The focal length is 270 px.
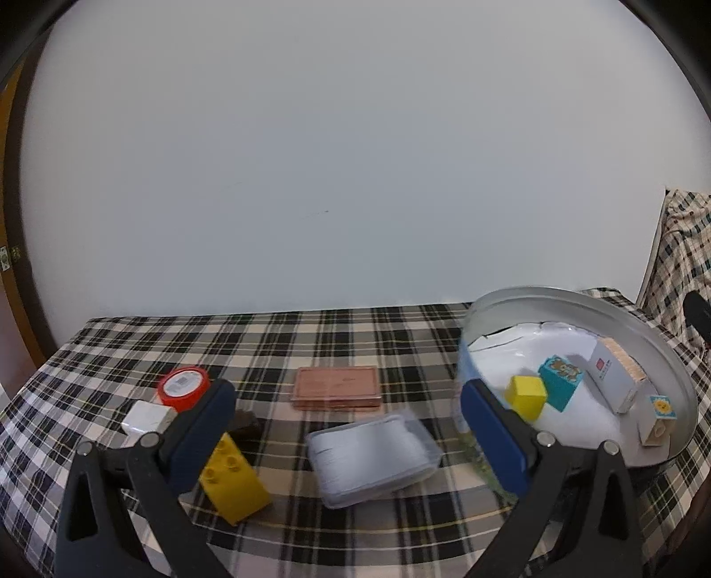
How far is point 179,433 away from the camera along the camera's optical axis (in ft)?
0.211

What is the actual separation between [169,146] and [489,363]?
0.491 m

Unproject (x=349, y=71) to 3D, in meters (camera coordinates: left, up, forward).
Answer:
(0.000, 0.297, 0.254)

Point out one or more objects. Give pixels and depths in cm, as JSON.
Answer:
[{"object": "checked table", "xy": [356, 329], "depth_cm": 33.8}, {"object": "yellow brick", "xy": [233, 480], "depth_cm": 11.7}, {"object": "grey case", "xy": [373, 454], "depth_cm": 15.6}, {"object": "tin", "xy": [573, 298], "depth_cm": 26.5}, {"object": "pink box", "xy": [337, 388], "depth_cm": 22.0}]

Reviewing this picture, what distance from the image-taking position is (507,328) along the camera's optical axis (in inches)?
11.31

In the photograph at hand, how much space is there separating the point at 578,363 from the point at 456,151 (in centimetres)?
30.4

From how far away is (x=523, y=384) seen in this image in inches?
7.04

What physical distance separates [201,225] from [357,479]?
1.184 ft

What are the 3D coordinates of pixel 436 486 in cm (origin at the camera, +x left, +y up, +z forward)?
(-5.7, -11.9, 14.5)

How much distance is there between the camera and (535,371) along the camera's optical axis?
0.229 metres

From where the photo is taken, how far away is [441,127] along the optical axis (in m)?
0.289

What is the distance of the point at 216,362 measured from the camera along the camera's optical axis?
11.00 inches

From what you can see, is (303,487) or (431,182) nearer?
(303,487)

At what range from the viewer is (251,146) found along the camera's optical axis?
0.971ft

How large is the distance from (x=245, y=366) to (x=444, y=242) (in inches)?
11.71

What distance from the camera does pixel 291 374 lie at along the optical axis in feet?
0.864

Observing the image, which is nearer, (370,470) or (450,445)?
(370,470)

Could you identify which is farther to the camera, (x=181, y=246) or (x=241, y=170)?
(x=181, y=246)
